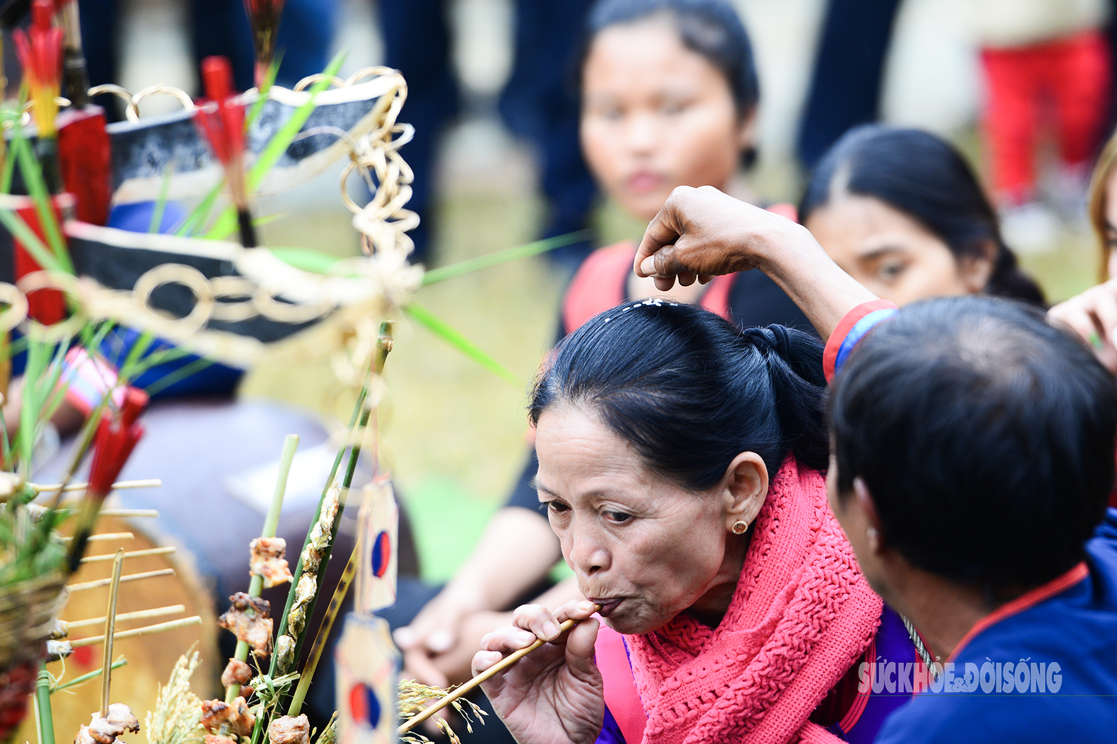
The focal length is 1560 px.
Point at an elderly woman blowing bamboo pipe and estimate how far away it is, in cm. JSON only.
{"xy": [693, 544], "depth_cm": 102.6}
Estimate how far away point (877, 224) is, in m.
1.512
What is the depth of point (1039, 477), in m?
0.836
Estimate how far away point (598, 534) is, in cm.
102.3
